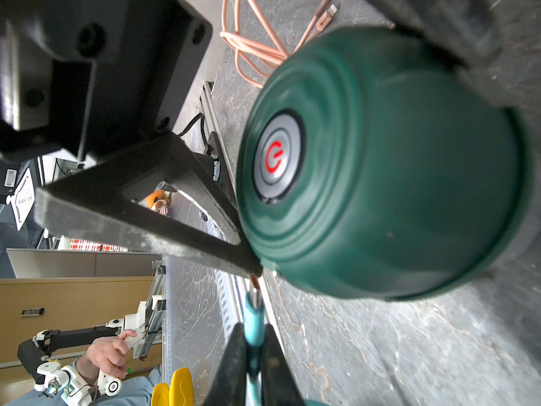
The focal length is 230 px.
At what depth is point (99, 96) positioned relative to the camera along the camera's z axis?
0.074m

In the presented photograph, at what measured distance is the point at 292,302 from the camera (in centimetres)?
22.9

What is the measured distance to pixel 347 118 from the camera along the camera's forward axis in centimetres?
5.5

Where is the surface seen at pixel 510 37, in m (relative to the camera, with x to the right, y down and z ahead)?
(0.117, -0.076, 0.120)

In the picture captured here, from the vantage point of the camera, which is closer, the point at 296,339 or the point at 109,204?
the point at 109,204

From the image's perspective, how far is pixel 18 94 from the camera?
58 millimetres

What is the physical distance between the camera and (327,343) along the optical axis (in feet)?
0.618

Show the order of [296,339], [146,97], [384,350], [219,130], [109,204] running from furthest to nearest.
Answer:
[219,130]
[296,339]
[384,350]
[146,97]
[109,204]

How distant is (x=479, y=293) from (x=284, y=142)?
0.405 feet

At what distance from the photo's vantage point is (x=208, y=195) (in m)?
0.108

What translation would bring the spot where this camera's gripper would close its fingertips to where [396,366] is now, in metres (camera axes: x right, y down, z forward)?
(0.082, 0.043, 0.050)

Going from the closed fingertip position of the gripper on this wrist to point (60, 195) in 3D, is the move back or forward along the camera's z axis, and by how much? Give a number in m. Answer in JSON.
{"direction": "back", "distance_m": 0.030}

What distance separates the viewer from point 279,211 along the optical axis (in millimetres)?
70

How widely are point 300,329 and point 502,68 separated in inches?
8.46

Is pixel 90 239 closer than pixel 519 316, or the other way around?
pixel 90 239

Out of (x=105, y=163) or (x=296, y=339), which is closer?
(x=105, y=163)

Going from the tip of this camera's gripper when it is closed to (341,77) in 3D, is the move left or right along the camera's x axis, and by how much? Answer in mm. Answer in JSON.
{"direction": "right", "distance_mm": 23}

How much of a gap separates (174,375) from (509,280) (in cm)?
46.8

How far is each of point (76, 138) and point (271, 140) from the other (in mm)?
69

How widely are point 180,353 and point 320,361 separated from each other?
0.436 metres

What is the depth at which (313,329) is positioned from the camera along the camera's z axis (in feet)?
0.664

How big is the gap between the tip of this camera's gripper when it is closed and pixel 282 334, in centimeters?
16.0

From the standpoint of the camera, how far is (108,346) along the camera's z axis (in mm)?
515

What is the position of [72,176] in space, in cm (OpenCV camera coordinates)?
(-6.7, -0.8, 7.2)

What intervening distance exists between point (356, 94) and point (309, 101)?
0.044 ft

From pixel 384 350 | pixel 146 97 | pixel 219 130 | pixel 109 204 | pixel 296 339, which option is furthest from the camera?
pixel 219 130

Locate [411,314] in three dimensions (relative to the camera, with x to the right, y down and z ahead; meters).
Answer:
(0.084, 0.062, 0.141)
